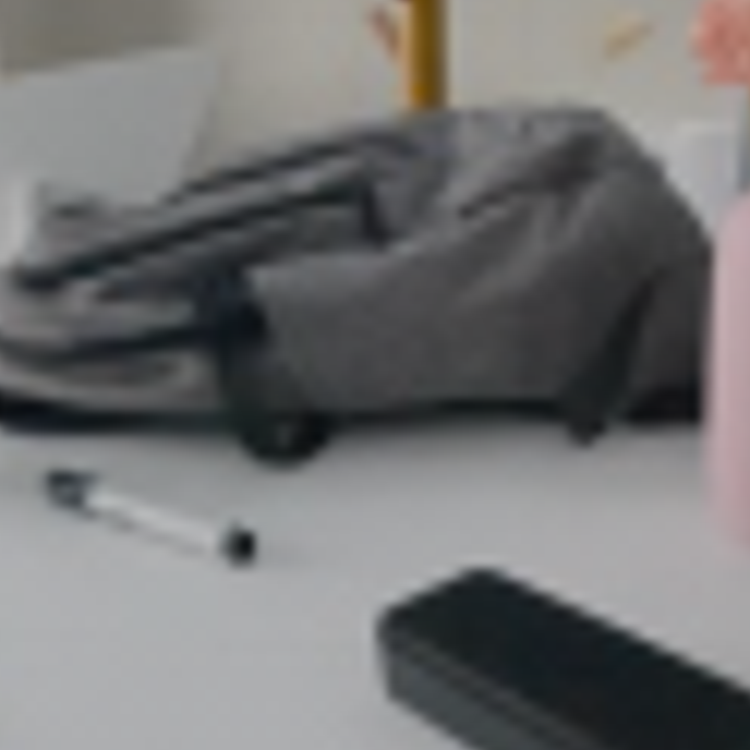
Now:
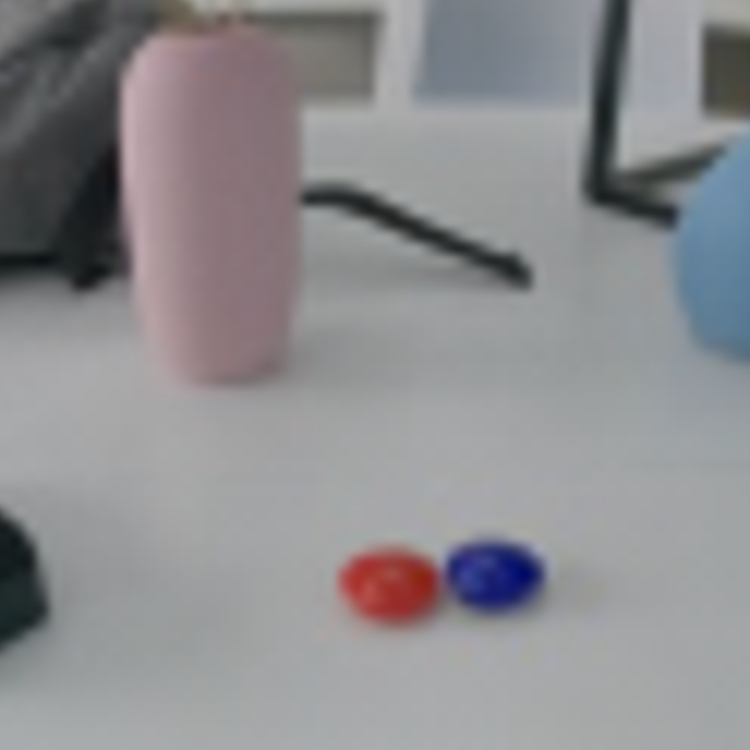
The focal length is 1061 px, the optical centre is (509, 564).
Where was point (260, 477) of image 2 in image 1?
out of view
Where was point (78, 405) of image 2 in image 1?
[657, 564]
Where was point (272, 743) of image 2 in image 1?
out of view
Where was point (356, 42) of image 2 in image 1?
hidden
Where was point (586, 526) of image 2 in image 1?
out of view
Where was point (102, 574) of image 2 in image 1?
out of view
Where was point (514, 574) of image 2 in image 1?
out of view
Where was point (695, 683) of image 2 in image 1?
out of view
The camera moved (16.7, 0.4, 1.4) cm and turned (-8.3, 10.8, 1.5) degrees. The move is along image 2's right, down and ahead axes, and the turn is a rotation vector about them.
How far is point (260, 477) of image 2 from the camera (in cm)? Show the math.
In image 1: out of view, so can't triangulate
Estimated depth ≈ 39.5 cm
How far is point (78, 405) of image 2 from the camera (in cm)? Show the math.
In image 1: (657, 564)
Lens distortion: too large to triangulate
Estimated depth ≈ 43.6 cm
